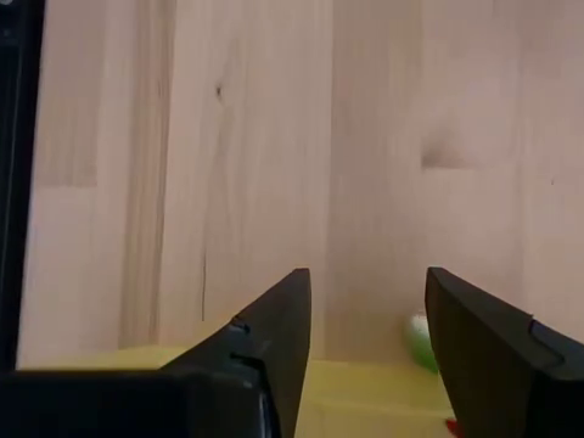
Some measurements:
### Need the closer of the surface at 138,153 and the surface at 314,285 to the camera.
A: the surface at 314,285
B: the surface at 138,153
A

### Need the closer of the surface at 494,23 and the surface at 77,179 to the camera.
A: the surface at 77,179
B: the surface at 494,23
B

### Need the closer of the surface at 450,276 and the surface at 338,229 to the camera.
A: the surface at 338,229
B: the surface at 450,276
B

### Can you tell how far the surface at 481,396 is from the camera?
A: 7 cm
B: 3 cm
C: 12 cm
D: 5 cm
A

